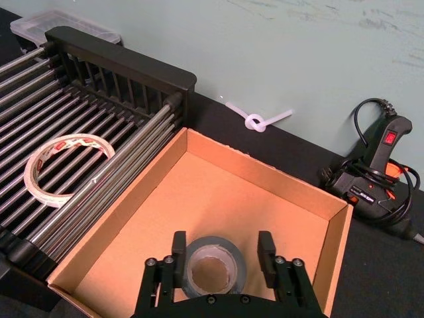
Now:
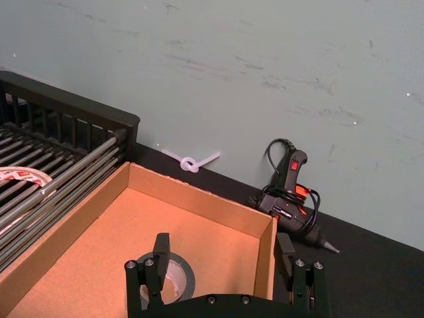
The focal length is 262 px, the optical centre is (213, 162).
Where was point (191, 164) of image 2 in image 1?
[258, 122]
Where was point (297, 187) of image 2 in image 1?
[388, 165]
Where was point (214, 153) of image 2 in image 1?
[286, 110]
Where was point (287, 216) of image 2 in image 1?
[368, 200]
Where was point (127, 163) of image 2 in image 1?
[184, 129]
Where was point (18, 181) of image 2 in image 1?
[85, 147]
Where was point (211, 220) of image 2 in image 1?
[274, 194]
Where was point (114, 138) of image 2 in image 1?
[168, 106]
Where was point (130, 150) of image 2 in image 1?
[187, 113]
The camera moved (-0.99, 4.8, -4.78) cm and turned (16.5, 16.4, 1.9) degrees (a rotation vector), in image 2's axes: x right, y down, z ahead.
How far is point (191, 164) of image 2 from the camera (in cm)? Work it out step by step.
In image 1: (258, 122)
Lens distortion: small
With the camera's turn undone = (258, 122) rotated by (-16.5, -16.4, -1.9) degrees = (182, 198)
Disparity in y = 198 - 164 = 34 px
Pixels from centre = 198 - 162 = 36 px
Depth = (focal length × move down - pixels from centre × move ahead) / disparity = (262 × 4.8 - 36 × (-4.78)) / 34 = (1257.6 - (-172.08)) / 34 = 1429.68 / 34 = 42.0 cm
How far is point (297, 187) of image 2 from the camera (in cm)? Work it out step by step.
In image 1: (388, 165)
Lens distortion: small
With the camera's turn undone = (388, 165) rotated by (-16.5, -16.4, -1.9) degrees = (300, 233)
Disparity in y = 233 - 187 = 46 px
Pixels from centre = 233 - 162 = 71 px
Depth = (focal length × move down - pixels from centre × move ahead) / disparity = (262 × 4.8 - 71 × (-4.78)) / 46 = (1257.6 - (-339.38)) / 46 = 1596.98 / 46 = 34.7 cm
